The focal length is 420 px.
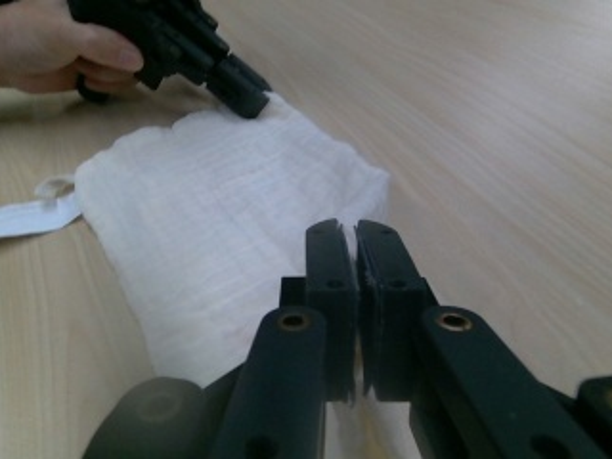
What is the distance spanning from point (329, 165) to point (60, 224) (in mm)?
168

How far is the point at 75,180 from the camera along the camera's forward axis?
0.28 metres

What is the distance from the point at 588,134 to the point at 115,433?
0.30 m

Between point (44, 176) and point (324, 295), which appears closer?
point (324, 295)

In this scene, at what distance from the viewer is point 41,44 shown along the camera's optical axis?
275 millimetres

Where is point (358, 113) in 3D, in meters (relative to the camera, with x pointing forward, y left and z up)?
(0.294, -0.037, 0.082)

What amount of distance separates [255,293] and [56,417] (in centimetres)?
9.9

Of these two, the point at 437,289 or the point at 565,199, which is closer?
the point at 437,289

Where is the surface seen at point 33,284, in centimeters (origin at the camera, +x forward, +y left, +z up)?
(22.7, 14.8, -3.0)

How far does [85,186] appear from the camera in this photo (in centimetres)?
27.0

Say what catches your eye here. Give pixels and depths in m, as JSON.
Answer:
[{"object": "cloth", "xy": [213, 220], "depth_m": 0.242}]

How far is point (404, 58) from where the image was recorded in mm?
335

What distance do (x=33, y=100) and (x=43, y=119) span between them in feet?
0.14

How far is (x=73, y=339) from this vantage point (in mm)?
202

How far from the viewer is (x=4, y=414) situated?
18.1 centimetres

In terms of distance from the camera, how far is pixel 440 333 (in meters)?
0.06

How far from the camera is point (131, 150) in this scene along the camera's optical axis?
0.29m

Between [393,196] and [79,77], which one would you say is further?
[79,77]
